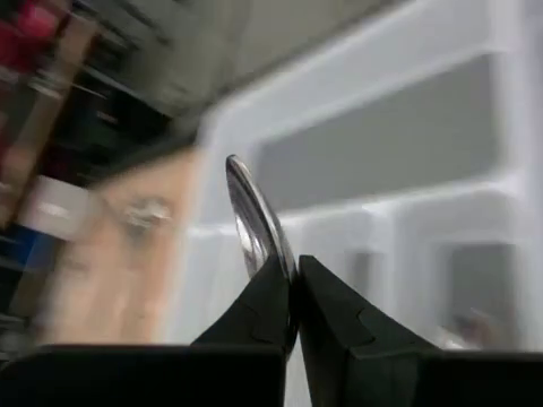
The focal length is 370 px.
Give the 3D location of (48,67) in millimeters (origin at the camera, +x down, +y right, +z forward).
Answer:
(-1133, -1858, 2940)

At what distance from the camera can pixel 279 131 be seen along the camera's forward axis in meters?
0.333

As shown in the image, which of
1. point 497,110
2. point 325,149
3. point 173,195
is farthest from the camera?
point 173,195

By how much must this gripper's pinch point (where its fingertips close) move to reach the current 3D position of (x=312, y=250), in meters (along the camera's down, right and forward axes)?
(0.009, 0.019, 0.113)

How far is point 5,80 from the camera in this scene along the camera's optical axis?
9.659 ft

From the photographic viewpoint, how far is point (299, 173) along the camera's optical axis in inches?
11.68

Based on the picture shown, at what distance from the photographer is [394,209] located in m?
0.186

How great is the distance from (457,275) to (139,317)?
351mm

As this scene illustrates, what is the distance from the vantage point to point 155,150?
510 mm

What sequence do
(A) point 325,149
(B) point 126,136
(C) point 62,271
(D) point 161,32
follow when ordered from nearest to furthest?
(A) point 325,149 < (C) point 62,271 < (B) point 126,136 < (D) point 161,32

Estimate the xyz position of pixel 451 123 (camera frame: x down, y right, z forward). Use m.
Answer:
(-0.047, 0.106, 0.220)

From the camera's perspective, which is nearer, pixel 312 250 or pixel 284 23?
pixel 312 250

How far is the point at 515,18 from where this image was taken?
7.61 inches

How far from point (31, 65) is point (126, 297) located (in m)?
3.929

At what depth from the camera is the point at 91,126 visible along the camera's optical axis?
96.12 inches

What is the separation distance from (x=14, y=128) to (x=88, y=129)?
2.834 feet

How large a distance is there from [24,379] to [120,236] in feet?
1.774

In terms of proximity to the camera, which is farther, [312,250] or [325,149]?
[325,149]

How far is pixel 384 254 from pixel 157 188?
374 mm

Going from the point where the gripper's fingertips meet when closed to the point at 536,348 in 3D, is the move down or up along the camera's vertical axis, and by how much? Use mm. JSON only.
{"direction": "down", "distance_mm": 36}

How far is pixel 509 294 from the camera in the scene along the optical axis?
0.507 feet

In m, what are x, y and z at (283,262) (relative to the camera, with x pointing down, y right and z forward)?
(0.016, 0.003, 0.098)

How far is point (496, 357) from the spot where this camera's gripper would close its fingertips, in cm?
7.6

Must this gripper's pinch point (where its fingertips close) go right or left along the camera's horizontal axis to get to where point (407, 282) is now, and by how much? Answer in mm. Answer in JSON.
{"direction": "right", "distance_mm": 61}

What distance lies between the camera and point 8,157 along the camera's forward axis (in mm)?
3316

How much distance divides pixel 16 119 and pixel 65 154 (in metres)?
0.527

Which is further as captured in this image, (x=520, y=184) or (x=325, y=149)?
(x=325, y=149)
